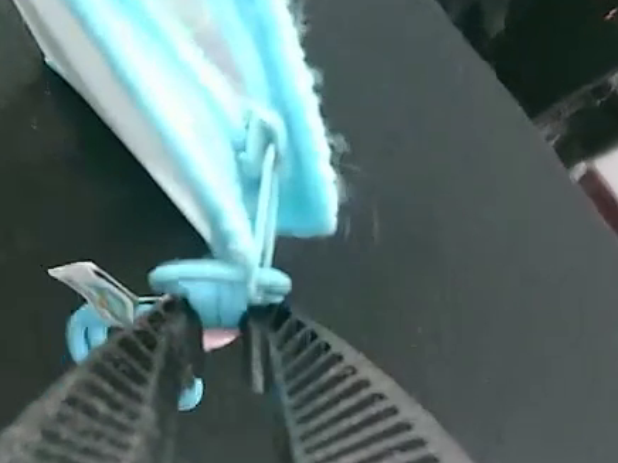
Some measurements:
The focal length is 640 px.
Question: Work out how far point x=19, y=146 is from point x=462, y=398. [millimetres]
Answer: Looks like 247 millimeters.

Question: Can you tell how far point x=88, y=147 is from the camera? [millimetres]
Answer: Maybe 271 millimeters.

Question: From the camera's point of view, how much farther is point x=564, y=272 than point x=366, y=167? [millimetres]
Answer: The gap is 67 millimeters.

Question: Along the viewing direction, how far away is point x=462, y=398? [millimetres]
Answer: 343 millimeters or so.

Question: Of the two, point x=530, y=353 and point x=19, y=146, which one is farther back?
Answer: Point x=530, y=353, I'd say.

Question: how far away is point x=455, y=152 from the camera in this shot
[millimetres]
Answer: Depth: 411 millimeters.

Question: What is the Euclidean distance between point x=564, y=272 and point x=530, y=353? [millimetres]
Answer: That's roughly 73 millimeters.

